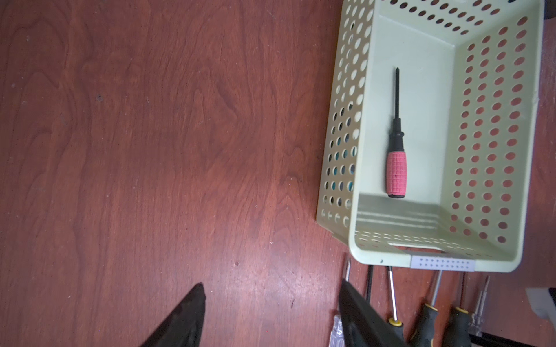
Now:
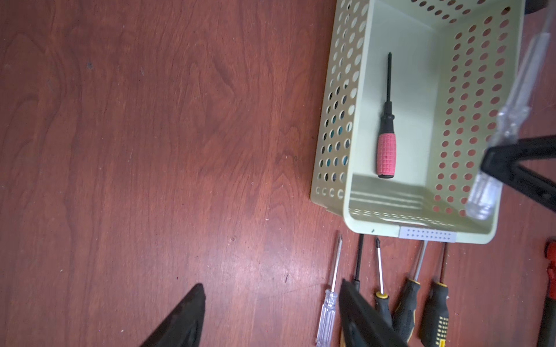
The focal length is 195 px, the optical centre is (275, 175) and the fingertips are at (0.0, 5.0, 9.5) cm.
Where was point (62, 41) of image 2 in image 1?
[74, 76]
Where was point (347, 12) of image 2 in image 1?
[351, 31]
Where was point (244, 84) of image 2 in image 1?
[247, 108]
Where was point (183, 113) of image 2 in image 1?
[187, 138]
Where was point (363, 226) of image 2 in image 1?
[371, 257]
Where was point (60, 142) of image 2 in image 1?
[70, 172]
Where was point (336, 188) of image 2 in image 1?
[342, 215]
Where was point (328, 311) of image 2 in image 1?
[337, 339]
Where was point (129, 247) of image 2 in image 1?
[134, 273]
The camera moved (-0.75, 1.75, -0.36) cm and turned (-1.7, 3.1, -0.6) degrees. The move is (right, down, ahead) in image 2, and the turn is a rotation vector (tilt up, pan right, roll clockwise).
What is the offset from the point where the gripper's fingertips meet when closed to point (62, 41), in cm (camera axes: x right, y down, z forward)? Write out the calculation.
Match in image 1: (74, 76)
Lens distortion: small, but non-square pixels can throw off triangulation
Estimated depth ≈ 17.6 cm
Right of the camera ≈ -19.3 cm
Down from the camera ≈ -11.5 cm
From the fingertips = (right, down, depth) - fingertips = (-19.3, -11.5, 17.6) - (0.0, 5.0, 9.5) = (-19.3, -16.5, 8.1) cm
Between the fingers? no
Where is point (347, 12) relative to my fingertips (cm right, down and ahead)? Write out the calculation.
Match in image 1: (351, 31)
Lens distortion: small, but non-square pixels can throw off triangulation
Estimated depth ≈ 21.0 cm
Right of the camera ≈ 7.9 cm
Down from the camera ≈ -16.6 cm
From the fingertips = (right, down, depth) - fingertips = (7.9, -16.6, 21.0) - (0.0, 5.0, 9.5) = (7.9, -21.6, 11.5) cm
Between the fingers? no
